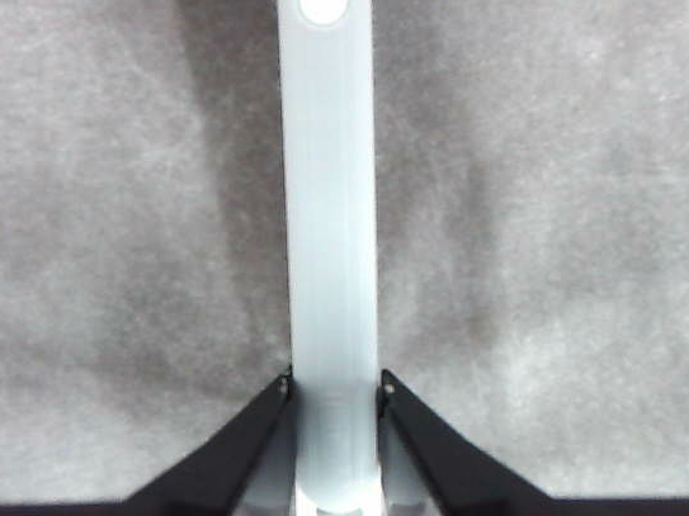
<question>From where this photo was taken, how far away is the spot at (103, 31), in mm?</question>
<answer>142 mm.</answer>
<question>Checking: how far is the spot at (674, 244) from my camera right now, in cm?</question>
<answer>Close to 16 cm.</answer>
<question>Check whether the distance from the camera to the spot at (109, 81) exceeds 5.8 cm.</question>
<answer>yes</answer>
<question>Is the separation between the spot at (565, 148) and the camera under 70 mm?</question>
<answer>no</answer>
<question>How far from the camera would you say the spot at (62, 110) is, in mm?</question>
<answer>I'd say 141 mm.</answer>
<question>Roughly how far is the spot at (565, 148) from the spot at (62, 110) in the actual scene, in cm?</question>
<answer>Estimated: 13 cm.</answer>
